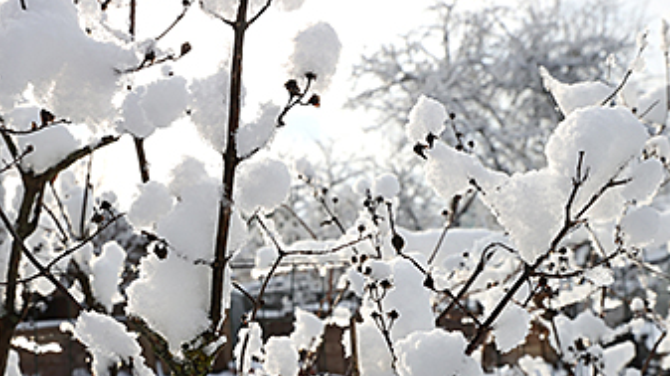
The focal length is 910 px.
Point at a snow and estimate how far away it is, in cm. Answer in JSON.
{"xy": [50, 54], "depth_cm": 83.5}
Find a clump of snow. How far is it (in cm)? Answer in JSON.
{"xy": [181, 259], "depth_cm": 86.5}
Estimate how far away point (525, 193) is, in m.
0.978
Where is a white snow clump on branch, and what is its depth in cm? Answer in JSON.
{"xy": [315, 54], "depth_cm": 85.5}
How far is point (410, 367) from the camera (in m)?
0.971
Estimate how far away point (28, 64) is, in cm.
83.0
